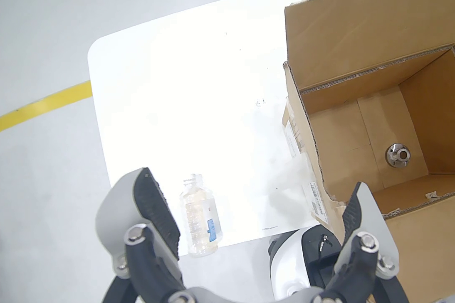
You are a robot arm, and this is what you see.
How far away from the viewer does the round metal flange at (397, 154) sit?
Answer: 17.1 inches
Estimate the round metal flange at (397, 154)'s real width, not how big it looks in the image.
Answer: 2.1 inches
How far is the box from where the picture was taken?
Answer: 12.2 inches
